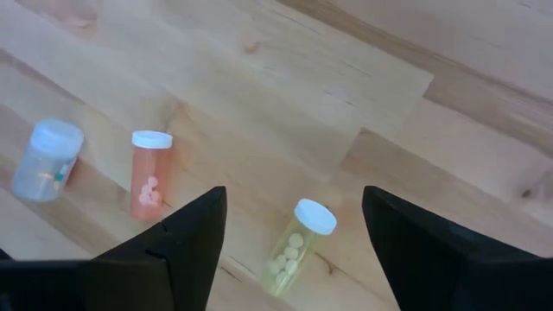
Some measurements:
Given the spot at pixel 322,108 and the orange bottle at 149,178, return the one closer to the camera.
I'd say the spot at pixel 322,108.
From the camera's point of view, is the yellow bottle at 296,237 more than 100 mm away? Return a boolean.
True
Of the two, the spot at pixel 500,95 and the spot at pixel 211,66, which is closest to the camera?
That would be the spot at pixel 500,95.
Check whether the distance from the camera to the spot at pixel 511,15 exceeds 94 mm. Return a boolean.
True
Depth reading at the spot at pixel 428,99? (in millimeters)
Depth: 157 mm.
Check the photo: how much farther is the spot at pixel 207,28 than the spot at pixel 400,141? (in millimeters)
The gap is 27 mm.
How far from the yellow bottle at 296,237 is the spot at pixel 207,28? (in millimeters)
154 mm
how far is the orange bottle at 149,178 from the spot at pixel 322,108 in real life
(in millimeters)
It's about 135 mm.
